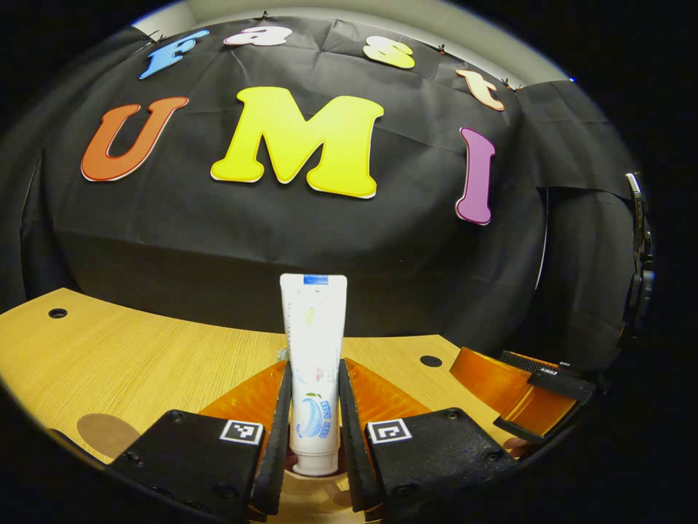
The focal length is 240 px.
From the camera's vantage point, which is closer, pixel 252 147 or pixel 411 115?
pixel 252 147

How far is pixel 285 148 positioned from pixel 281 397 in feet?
1.59

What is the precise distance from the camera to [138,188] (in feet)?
1.01

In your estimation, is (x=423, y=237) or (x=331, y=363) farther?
(x=423, y=237)

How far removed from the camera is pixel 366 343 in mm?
509

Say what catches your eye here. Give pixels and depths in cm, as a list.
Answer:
- wooden desktop [146,356]: 23.1 cm
- toothpaste tube [313,350]: 12.5 cm

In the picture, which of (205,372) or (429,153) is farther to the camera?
(429,153)

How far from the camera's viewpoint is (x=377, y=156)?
0.47 metres

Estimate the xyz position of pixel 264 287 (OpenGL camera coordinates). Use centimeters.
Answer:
(-17.0, -5.8, -43.9)

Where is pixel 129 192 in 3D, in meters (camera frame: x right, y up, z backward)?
(-0.457, 0.175, -0.297)

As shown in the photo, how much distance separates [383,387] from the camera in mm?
103

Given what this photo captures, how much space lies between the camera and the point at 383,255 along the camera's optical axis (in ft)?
1.66

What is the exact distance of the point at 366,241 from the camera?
0.49m

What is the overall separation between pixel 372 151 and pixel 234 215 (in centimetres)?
33.9

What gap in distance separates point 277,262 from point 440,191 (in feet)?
1.41

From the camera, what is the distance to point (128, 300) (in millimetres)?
326

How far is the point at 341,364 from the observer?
0.427 feet

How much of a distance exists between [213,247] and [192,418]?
409 millimetres
